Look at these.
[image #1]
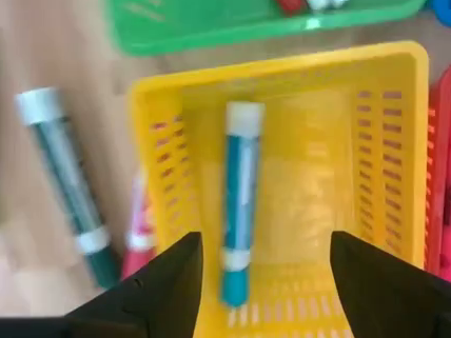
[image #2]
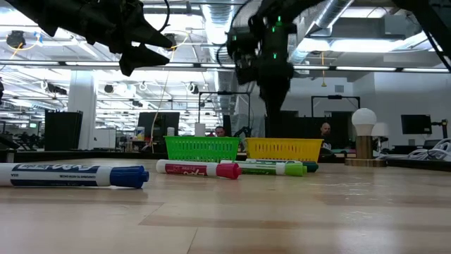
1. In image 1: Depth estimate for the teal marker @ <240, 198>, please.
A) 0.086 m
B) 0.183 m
B) 0.183 m
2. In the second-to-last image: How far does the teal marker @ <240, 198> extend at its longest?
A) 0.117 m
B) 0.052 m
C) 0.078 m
A) 0.117 m
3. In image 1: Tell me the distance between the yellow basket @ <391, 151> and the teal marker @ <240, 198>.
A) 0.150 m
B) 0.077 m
B) 0.077 m
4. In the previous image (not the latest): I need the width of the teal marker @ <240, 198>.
0.015 m
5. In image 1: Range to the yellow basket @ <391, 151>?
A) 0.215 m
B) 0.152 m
B) 0.152 m
